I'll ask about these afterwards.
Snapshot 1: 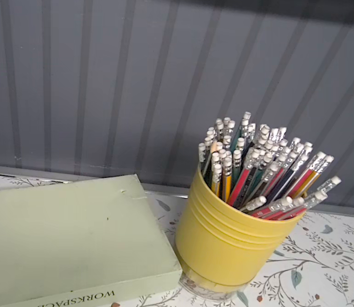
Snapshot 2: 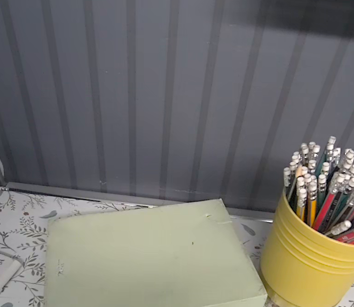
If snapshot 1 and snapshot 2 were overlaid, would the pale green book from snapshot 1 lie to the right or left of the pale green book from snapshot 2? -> left
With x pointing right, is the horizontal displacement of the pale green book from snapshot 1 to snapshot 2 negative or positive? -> positive
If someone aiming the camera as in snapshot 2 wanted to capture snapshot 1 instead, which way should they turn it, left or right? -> right
